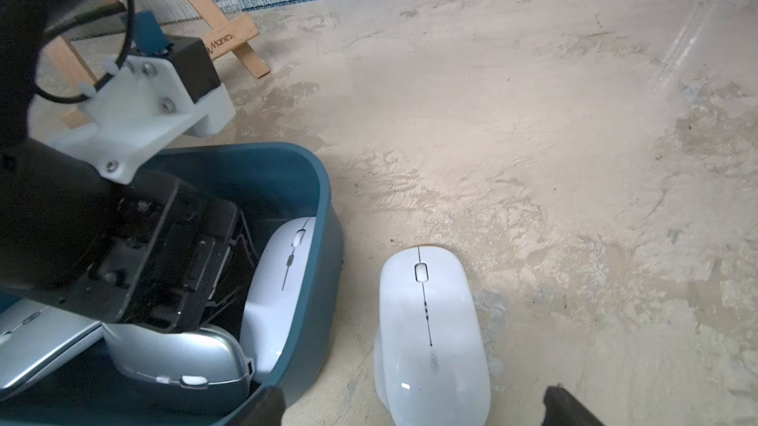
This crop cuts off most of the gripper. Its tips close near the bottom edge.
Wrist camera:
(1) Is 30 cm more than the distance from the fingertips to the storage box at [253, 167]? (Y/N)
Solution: Y
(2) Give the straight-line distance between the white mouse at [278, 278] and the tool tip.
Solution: 14.2 cm from the fingertips.
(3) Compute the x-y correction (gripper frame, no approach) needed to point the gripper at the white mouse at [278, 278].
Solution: Move the gripper 9.1 cm to the left and 2.7 cm down.
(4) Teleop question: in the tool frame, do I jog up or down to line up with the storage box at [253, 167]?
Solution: To aim directly at the storage box at [253, 167], the end effector must shift, in its own frame, up.
